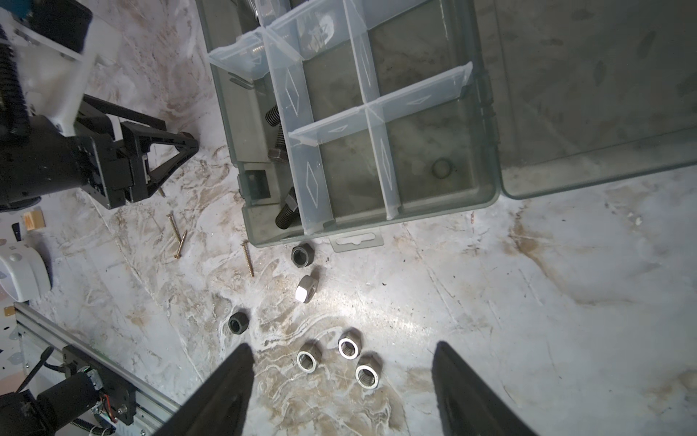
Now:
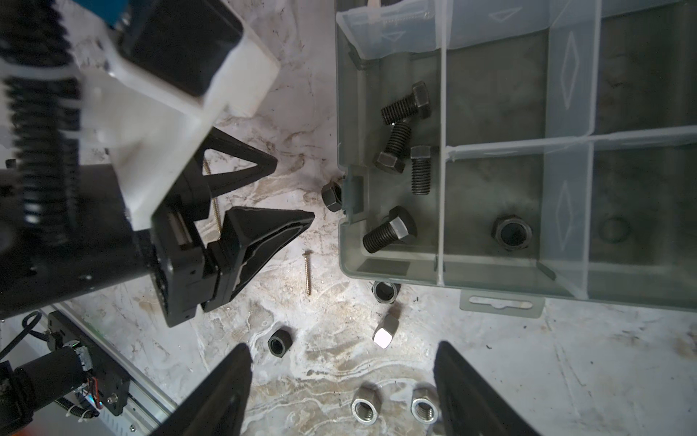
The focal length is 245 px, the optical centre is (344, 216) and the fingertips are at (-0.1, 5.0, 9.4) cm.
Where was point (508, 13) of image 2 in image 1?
[328, 26]
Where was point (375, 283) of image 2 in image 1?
[292, 253]
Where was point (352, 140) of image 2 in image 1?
[248, 143]
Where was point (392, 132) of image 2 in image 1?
[278, 131]
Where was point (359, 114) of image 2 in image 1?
[256, 123]
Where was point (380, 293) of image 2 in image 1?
[297, 259]
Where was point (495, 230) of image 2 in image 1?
[370, 190]
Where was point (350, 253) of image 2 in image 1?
[256, 229]
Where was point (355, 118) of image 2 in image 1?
[252, 127]
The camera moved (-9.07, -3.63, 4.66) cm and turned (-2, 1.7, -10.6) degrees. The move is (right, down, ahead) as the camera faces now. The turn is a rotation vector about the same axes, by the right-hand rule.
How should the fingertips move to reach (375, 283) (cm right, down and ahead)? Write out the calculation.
In image 1: (292, 253)
Lens distortion: small
Without the rotation = (292, 253) rotated by (2, -1.7, 10.6) degrees = (279, 234)
Disparity in x = 279 − 375 = -96 px
Pixels from centre = 279 − 344 = -65 px
Depth = (focal length × move right − pixels from centre × move ahead) ÷ disparity = (245 × (-9.07) − (-65) × 4.66) ÷ (-96) = (-2222.15 − (-302.9)) ÷ (-96) = -1919.25 ÷ (-96) = 20.0 cm
Right of the camera ≈ 2.5 cm
Down from the camera ≈ 5.2 cm
Offset = (right, down, depth) − fingertips = (2.5, 5.2, 20.0) − (-0.1, 5.0, 9.4) = (2.6, 0.2, 10.6) cm
Would closing now pinch that exact spot? no
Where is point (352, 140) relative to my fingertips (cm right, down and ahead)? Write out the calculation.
In image 1: (248, 143)
Lens distortion: small
Without the rotation = (248, 143) rotated by (2, -1.7, 10.6) degrees = (255, 115)
Disparity in x = 255 − 352 = -97 px
Pixels from centre = 255 − 344 = -89 px
Depth = (focal length × move right − pixels from centre × move ahead) ÷ disparity = (245 × (-9.07) − (-89) × 4.66) ÷ (-97) = (-2222.15 − (-414.74)) ÷ (-97) = -1807.41 ÷ (-97) = 18.6 cm
Right of the camera ≈ 0.6 cm
Down from the camera ≈ -5.4 cm
Offset = (right, down, depth) − fingertips = (0.6, -5.4, 18.6) − (-0.1, 5.0, 9.4) = (0.7, -10.4, 9.2) cm
Would closing now pinch that exact spot? no
